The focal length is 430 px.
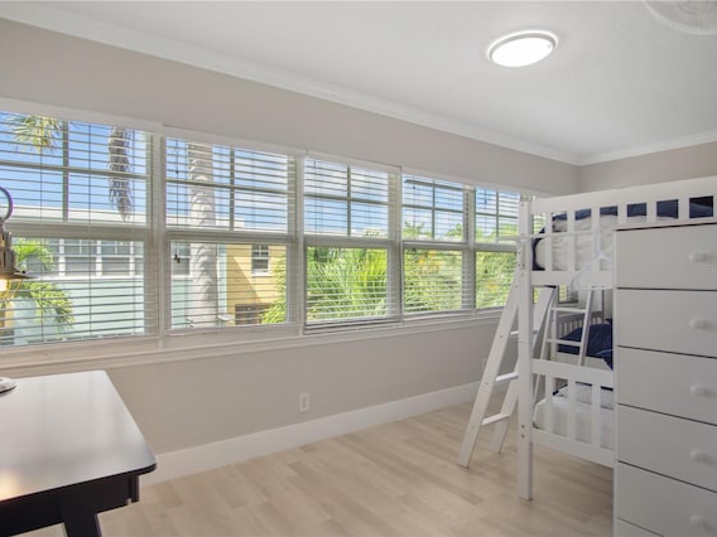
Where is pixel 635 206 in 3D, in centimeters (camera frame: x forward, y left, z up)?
(222, -139, 31)

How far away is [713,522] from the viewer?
4.57 ft

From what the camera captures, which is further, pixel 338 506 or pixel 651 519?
pixel 338 506

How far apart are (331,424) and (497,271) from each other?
2.16 m

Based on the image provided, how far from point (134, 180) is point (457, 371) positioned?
9.21 ft

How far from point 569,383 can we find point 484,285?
6.31 feet

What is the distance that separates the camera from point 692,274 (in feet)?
4.74

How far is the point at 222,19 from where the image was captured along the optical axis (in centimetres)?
209

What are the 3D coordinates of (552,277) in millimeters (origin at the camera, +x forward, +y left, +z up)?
(2163, -955, -47)

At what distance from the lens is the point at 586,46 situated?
2362 mm

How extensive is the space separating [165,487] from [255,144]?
1951mm

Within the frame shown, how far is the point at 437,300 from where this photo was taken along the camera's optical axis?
3575 mm

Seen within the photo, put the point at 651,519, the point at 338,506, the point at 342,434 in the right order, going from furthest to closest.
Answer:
the point at 342,434, the point at 338,506, the point at 651,519

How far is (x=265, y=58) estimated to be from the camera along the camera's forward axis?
248 cm

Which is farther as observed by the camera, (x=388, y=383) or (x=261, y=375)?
(x=388, y=383)

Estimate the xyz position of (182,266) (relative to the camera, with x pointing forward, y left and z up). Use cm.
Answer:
(237, 98, 1)

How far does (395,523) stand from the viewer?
6.26 ft

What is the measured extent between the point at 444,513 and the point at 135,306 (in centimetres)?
183

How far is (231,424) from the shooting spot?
98.3 inches

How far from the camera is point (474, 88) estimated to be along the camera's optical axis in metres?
2.93

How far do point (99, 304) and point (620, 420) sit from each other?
91.6 inches

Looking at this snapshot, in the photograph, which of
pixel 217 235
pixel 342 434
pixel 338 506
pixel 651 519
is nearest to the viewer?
pixel 651 519
